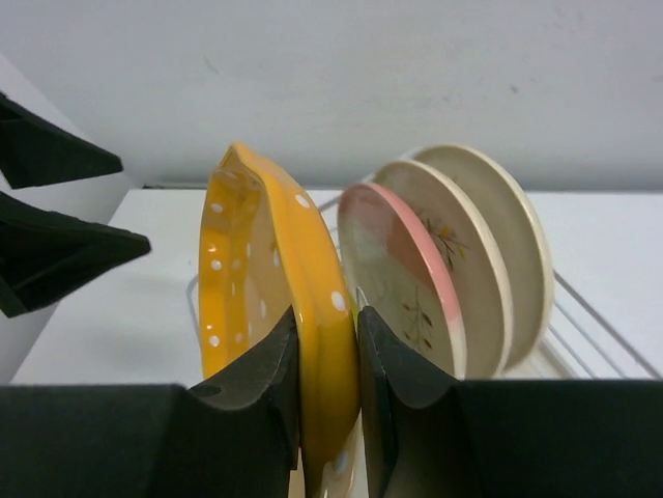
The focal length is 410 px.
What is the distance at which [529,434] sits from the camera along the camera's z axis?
0.03 m

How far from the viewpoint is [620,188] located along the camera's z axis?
1.721 ft

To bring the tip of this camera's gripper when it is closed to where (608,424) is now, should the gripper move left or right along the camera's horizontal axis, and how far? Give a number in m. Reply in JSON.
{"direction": "right", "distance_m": 0.023}

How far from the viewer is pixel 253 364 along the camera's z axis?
0.296ft

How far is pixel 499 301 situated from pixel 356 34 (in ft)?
1.15

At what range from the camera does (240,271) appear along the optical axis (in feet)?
0.80

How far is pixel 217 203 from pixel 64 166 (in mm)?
153

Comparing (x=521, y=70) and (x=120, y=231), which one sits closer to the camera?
(x=120, y=231)

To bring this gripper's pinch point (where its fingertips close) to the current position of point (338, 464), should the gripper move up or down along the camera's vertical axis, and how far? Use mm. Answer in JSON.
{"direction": "down", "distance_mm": 38}

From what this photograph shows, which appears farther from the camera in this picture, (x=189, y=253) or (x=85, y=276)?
(x=189, y=253)

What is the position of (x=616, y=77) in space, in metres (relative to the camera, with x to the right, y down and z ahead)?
(0.289, -0.180, 0.415)

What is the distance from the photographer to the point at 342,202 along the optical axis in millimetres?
389

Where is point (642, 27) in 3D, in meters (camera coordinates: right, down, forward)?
(0.283, -0.207, 0.373)

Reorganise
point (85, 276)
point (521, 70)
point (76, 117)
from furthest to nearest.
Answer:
1. point (76, 117)
2. point (521, 70)
3. point (85, 276)

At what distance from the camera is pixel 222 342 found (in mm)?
246

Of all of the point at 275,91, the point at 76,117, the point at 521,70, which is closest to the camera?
the point at 521,70

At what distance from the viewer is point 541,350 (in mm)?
412

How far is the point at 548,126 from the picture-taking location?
483 millimetres

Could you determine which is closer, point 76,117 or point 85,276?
point 85,276

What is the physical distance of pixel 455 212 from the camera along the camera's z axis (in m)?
0.28

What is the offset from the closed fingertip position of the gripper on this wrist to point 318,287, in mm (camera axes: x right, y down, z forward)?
(-3, -13, -27)

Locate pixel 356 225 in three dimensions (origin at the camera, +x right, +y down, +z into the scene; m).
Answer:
(0.019, -0.025, 0.384)

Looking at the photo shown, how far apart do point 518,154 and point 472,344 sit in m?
0.33

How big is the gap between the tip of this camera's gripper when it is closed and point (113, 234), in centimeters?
16.8

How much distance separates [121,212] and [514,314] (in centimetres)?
72.9

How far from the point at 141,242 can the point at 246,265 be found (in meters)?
0.08
